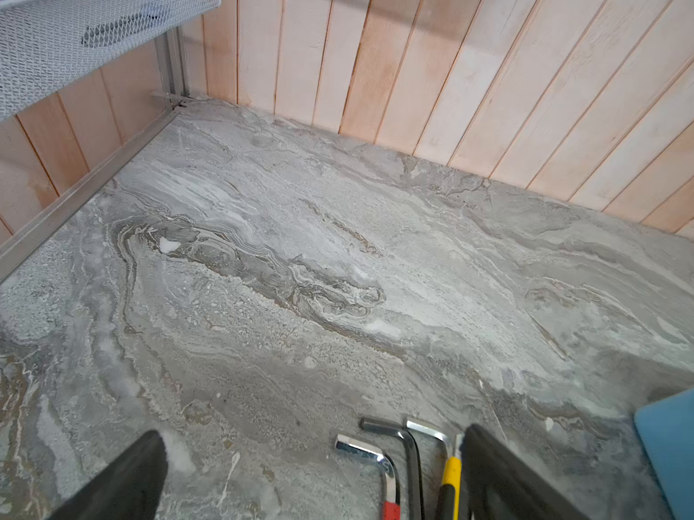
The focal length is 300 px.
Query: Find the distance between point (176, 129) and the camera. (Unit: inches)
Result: Point (176, 129) sits about 16.4 in away.
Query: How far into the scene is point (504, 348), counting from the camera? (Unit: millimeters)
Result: It's about 326 mm away.
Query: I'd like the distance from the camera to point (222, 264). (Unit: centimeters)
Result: It's 29.6 cm away.
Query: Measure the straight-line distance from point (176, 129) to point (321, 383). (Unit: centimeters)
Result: It comes to 39.1 cm.
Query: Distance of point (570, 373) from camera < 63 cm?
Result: yes
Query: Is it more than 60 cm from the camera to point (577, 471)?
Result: no
